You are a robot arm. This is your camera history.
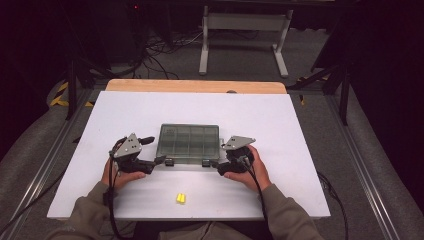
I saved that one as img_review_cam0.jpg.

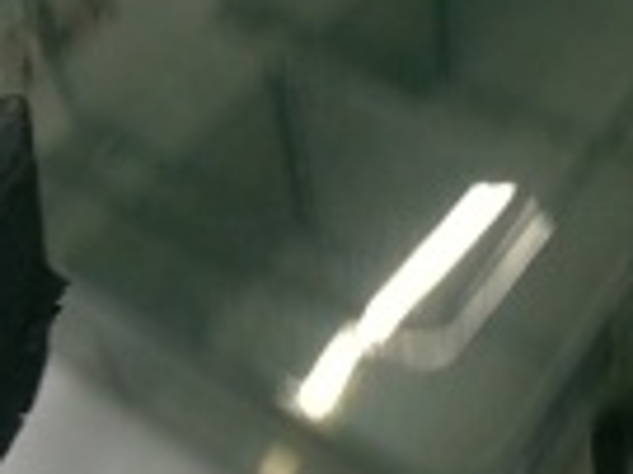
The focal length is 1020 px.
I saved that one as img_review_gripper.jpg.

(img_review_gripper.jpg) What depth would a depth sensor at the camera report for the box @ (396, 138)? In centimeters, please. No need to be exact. 15 centimeters
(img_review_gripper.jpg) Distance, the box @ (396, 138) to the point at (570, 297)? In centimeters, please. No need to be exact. 4 centimeters
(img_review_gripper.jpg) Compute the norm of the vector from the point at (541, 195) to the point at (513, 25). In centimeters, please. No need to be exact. 6 centimeters
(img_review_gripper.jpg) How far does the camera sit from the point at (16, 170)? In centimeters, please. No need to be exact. 10 centimeters
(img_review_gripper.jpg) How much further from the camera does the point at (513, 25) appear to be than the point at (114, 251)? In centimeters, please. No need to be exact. 5 centimeters
